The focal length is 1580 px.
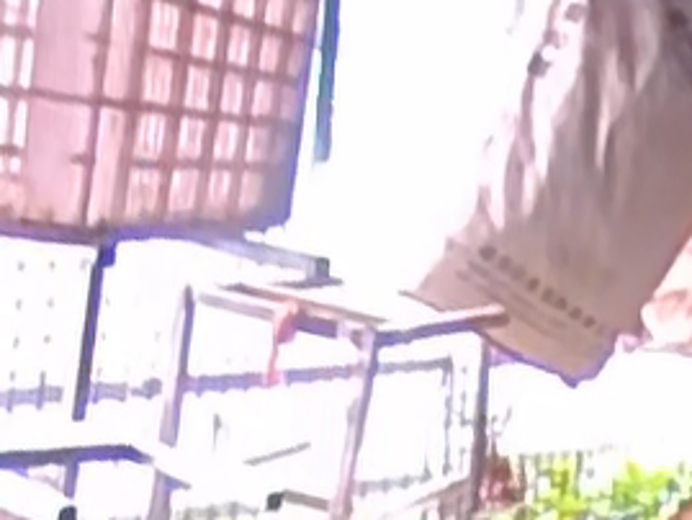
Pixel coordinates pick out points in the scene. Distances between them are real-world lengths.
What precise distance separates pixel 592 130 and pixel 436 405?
0.568m

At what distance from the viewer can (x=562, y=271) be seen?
84.70 inches

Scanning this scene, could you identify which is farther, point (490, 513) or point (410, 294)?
point (490, 513)

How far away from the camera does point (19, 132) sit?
1129 mm

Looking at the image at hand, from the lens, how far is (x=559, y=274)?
2151 millimetres

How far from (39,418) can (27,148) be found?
79.4cm

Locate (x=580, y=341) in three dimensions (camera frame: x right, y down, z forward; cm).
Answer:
(32.7, 11.3, 219.4)

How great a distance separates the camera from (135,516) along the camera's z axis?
1.966m

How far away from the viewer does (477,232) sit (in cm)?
215.8

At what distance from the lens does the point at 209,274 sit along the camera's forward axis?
1.642 metres

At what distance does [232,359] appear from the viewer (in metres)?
2.010

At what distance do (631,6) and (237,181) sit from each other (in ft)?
3.179

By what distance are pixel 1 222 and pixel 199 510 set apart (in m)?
0.988

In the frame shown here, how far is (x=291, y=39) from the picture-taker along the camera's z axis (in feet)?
4.999

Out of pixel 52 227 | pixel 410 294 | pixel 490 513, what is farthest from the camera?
pixel 490 513

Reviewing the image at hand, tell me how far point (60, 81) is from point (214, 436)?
0.946 metres

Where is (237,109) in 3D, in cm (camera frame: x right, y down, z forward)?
(-9.6, -13.5, 143.2)

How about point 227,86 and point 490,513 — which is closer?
point 227,86

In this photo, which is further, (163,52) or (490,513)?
(490,513)

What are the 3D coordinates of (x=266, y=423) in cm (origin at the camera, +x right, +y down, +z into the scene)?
(-10.0, 20.7, 200.6)

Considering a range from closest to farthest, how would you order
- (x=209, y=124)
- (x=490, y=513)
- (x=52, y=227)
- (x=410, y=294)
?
(x=52, y=227) < (x=209, y=124) < (x=410, y=294) < (x=490, y=513)

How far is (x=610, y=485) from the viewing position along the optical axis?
8.917 feet

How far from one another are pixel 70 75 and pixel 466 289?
1101mm
